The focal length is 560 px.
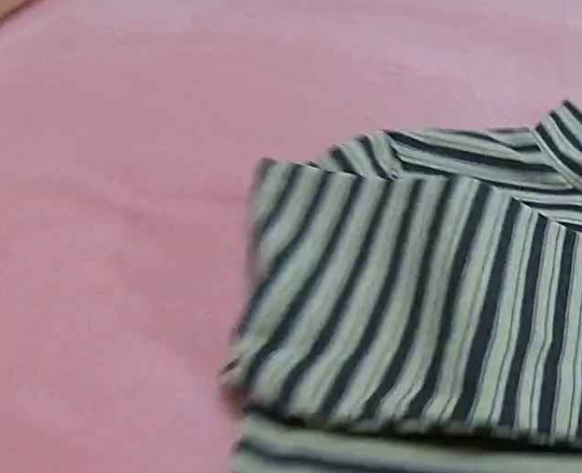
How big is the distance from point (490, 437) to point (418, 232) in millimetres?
113

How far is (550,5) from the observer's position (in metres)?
0.636

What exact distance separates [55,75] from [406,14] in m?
0.369

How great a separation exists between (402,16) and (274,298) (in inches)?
16.62

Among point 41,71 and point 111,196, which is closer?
point 111,196

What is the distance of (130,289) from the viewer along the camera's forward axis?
11.56 inches

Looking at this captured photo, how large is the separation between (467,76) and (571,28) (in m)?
0.237

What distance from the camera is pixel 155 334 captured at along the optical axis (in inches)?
10.64

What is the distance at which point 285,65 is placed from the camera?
0.477 metres

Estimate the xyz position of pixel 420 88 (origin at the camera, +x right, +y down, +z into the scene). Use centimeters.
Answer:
(9.9, -12.3, 43.8)

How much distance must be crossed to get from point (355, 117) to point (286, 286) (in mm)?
178

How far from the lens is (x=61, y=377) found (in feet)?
0.838

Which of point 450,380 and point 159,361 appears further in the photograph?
point 159,361

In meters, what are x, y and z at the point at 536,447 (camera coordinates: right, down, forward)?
(0.101, 0.087, 0.204)

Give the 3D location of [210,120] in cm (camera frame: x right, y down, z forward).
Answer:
(-6.2, -8.7, 41.3)

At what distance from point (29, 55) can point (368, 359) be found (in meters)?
0.546

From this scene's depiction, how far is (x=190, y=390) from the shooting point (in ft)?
0.804

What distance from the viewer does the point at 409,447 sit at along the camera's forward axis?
0.695 ft

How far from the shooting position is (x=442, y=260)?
267mm

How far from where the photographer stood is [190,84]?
0.464 m

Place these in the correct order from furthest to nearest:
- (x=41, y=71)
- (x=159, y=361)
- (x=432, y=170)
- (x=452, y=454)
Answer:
(x=41, y=71)
(x=432, y=170)
(x=159, y=361)
(x=452, y=454)

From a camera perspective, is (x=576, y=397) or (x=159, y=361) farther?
(x=159, y=361)

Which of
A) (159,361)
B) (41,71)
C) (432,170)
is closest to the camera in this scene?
(159,361)
